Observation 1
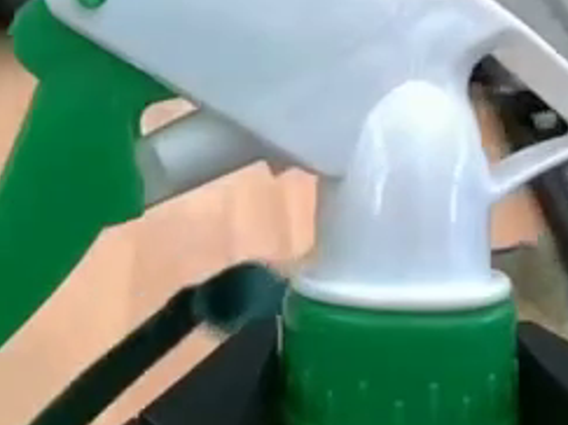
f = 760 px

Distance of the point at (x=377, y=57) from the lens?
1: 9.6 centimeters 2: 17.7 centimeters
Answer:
1
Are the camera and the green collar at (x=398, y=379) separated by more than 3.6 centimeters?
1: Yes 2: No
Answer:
1
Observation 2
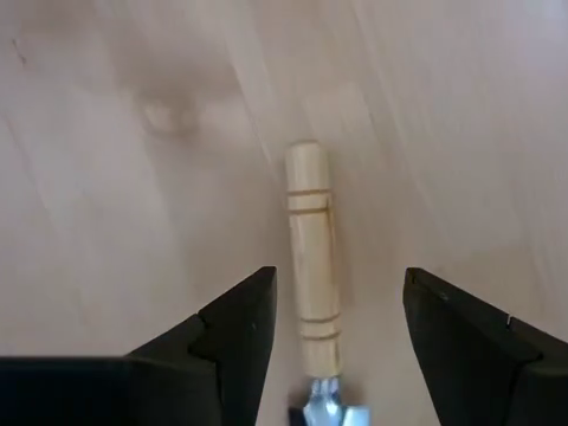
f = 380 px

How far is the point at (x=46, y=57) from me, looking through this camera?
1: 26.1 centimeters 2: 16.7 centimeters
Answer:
2
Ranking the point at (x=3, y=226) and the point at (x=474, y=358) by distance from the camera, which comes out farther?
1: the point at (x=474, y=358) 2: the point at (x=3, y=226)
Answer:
2
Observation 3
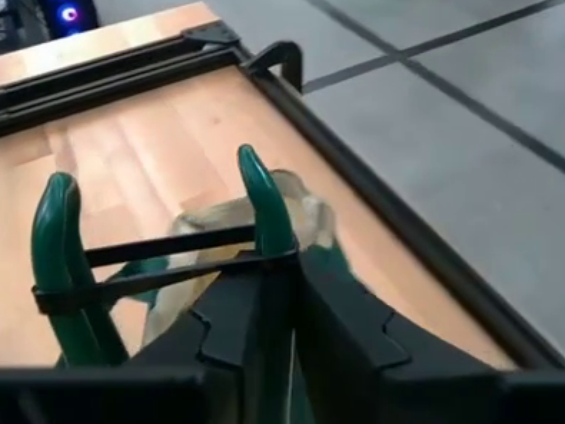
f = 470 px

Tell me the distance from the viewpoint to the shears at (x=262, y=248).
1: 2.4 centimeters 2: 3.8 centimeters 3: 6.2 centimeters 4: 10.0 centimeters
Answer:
4
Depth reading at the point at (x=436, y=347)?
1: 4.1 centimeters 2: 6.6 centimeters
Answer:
2
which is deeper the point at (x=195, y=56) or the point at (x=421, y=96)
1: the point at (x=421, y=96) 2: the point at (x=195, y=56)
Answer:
1
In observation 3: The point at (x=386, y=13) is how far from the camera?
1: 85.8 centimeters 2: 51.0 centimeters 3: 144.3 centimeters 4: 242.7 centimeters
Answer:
4
